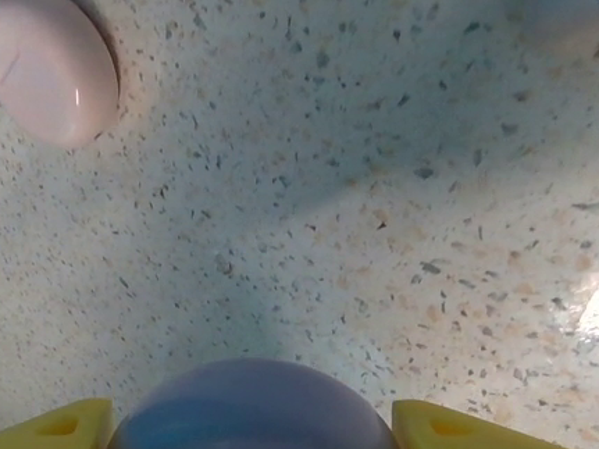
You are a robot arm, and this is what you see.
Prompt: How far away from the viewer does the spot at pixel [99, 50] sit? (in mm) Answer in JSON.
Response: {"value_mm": 151}

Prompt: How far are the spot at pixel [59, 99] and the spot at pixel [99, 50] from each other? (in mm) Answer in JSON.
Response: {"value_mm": 19}

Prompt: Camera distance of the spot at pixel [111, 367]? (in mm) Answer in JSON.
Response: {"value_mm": 275}

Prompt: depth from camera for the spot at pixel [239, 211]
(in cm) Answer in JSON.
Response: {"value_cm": 16.7}

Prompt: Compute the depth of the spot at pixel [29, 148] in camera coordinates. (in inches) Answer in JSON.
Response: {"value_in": 8.3}

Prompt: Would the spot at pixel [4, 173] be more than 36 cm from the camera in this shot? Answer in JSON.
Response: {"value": false}

